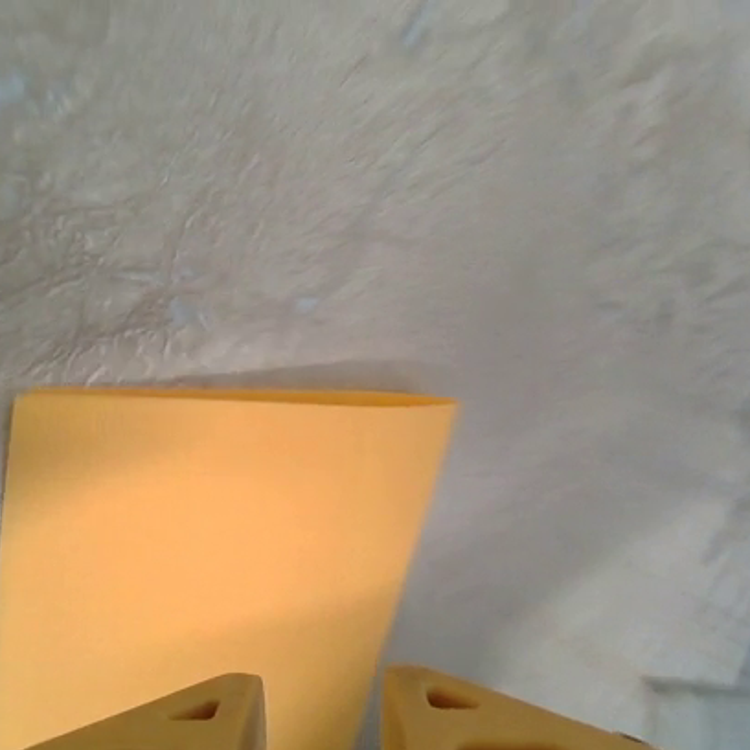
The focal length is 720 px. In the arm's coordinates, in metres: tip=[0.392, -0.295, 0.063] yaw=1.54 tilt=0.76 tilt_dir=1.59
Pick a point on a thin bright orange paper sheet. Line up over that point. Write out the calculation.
Thin bright orange paper sheet: at (193, 537)
Going straight down, the gripper lands at: (141, 559)
Gap right in the picture ≈ 0.010 m
Gap up in the picture ≈ 0.000 m
Picture right, in the arm's axes = (cos(yaw), sin(yaw)) = (cos(1.54), sin(1.54)) = (0.031, 1.000)
Picture up, in the arm's axes = (-sin(yaw), cos(yaw)) = (-1.000, 0.031)
Move = gap right × picture right + gap up × picture up = 0.010 × (0.031, 1.000) + 0.000 × (-1.000, 0.031) = (0.000, 0.010) m
Goal = tip + move = (0.392, -0.295) + (0.000, 0.010) = (0.392, -0.285) m
Distance to move = √(0.000² + 0.010²) = 0.010 m
Lined up before moving (within 0.02 m)? 0.010 < 0.02, so yes
